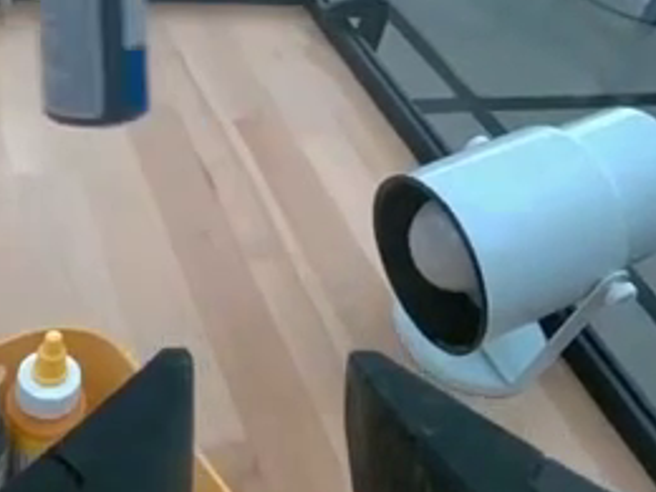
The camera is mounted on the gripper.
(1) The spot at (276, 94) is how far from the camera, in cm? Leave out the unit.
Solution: 73.0
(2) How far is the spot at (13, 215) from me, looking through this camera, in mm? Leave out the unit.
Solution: 529
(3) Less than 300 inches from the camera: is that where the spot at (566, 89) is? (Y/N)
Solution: Y
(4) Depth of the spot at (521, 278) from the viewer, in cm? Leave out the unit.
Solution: 44.4
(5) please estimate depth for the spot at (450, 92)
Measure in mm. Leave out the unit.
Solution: 2547
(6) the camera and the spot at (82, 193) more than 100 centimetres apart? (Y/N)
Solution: N
